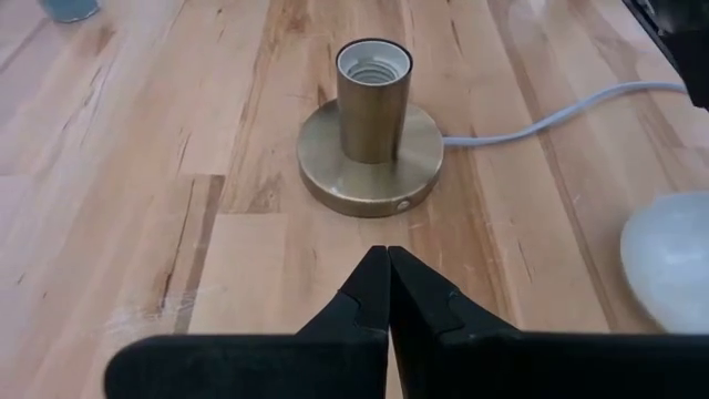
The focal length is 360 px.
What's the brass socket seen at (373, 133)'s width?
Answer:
0.093 m
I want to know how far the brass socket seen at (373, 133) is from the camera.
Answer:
0.203 m
